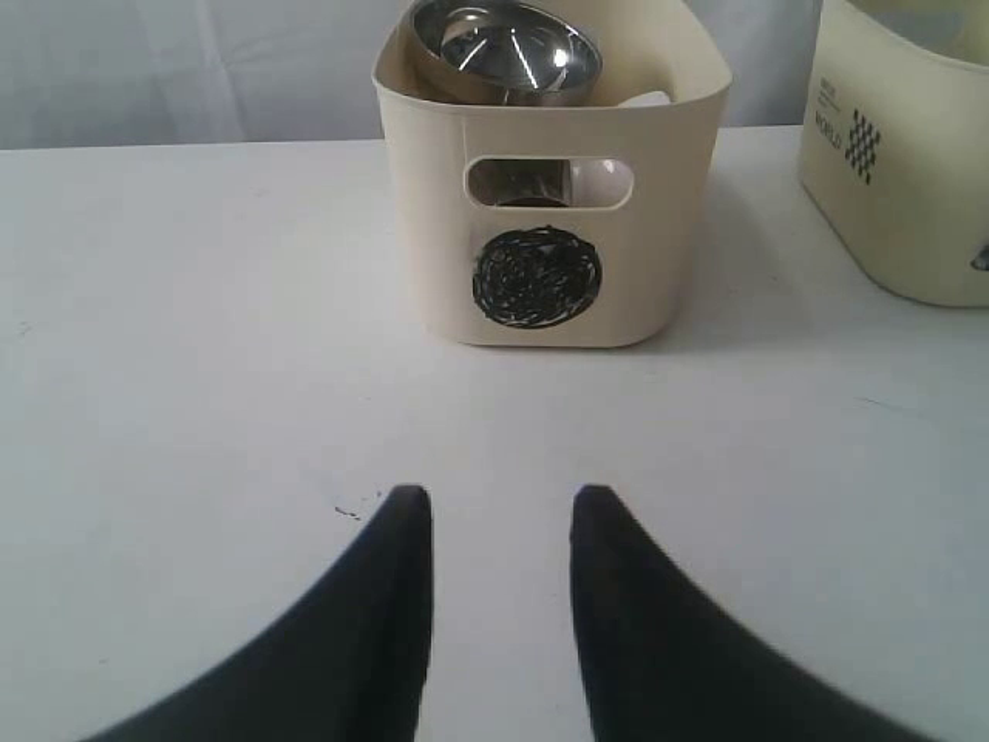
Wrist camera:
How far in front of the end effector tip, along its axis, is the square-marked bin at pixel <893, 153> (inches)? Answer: 13.3 inches
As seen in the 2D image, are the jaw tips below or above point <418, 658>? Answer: above
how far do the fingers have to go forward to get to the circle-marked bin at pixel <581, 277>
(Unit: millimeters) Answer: 264 millimeters
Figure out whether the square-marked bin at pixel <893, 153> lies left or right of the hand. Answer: right
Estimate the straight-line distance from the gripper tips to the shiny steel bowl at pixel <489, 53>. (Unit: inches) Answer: 16.4 inches
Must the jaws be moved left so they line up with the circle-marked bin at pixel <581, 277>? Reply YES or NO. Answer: NO
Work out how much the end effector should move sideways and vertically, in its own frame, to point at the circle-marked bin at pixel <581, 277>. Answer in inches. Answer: right 1.7 inches, down 1.3 inches
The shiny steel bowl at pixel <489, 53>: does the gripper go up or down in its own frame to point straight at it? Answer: up
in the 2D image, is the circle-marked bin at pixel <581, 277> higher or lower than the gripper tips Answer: higher
